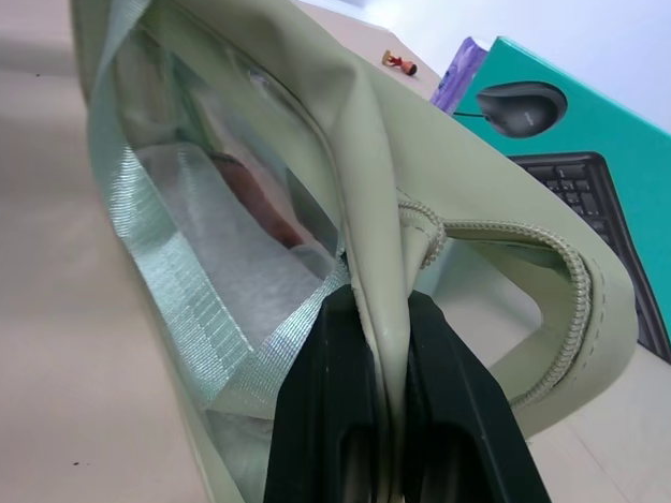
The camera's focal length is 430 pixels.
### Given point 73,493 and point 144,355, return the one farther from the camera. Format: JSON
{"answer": "point 144,355"}

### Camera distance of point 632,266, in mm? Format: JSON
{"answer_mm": 375}

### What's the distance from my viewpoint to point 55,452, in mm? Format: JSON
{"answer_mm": 164}

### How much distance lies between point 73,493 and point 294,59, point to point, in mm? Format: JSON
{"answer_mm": 173}

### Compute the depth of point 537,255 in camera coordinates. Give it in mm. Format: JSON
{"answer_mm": 90}

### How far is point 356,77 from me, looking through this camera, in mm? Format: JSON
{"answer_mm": 102}

